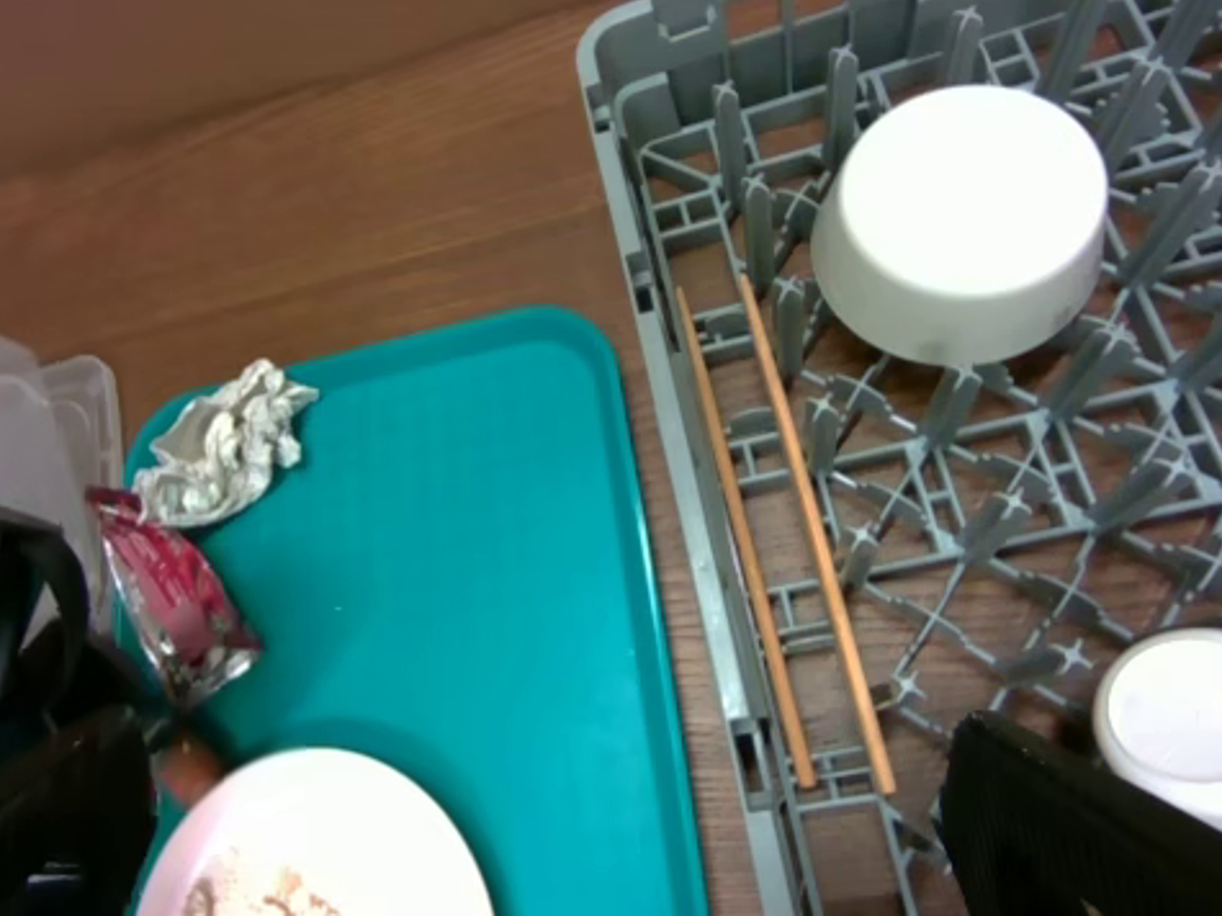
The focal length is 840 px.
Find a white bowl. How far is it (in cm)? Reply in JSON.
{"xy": [960, 222], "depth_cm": 32.6}
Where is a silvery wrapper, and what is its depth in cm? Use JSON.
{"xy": [232, 441], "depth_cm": 46.3}
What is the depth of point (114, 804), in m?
0.088
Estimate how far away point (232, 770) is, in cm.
43.2
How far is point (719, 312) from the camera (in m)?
0.422
